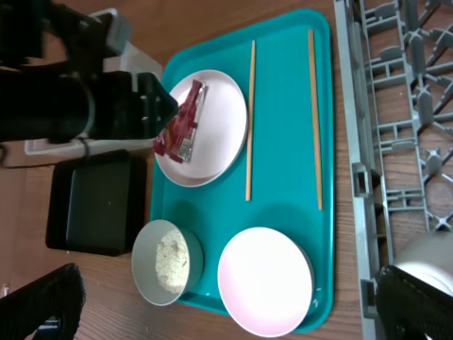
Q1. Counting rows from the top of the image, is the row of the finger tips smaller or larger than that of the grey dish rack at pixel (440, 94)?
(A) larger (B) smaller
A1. (A)

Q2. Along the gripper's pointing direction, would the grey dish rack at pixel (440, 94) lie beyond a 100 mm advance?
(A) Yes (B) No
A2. (A)

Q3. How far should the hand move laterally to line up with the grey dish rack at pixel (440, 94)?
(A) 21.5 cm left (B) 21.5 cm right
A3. (B)

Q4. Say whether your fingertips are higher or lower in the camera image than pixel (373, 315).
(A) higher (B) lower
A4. (A)

